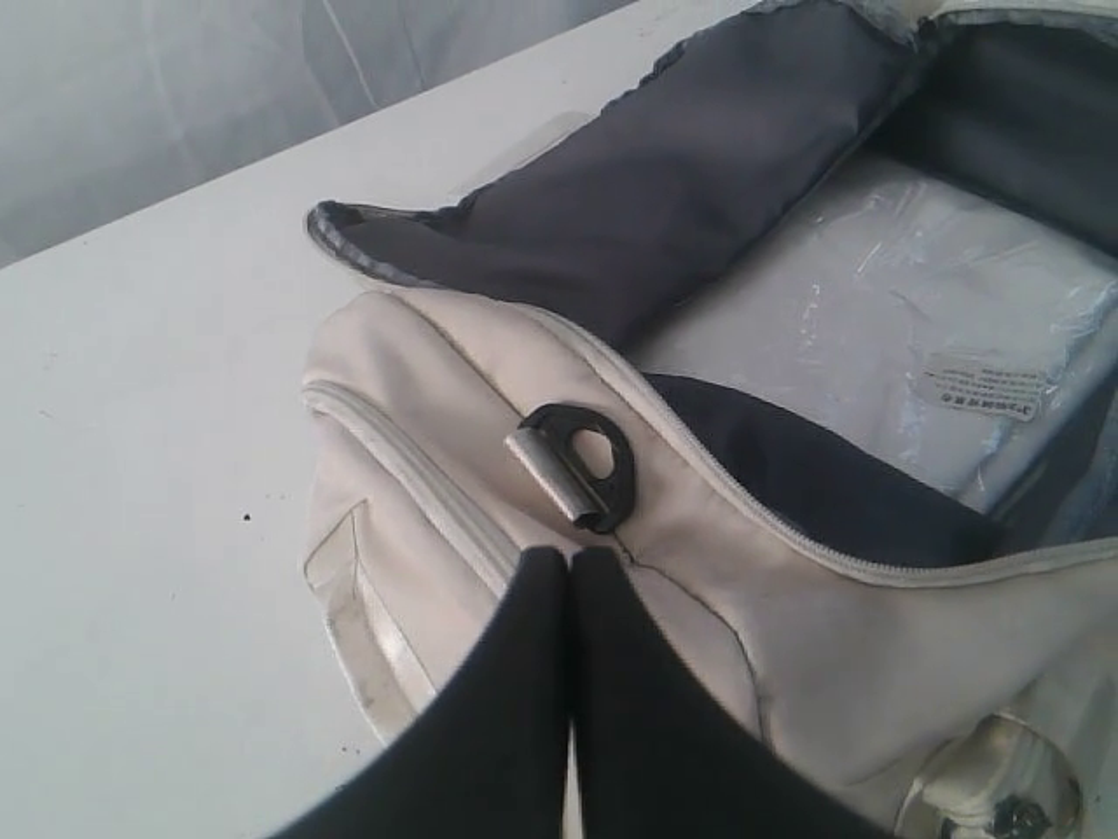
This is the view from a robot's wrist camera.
Give an estimate of the overall length of the zip slider. Measure in meters.

~0.045 meters

For a two-finger grasp, how wide is the zip slider (meters)?

~0.031 meters

What is the distance between the camera and the zip slider (meters)?

~0.264 meters

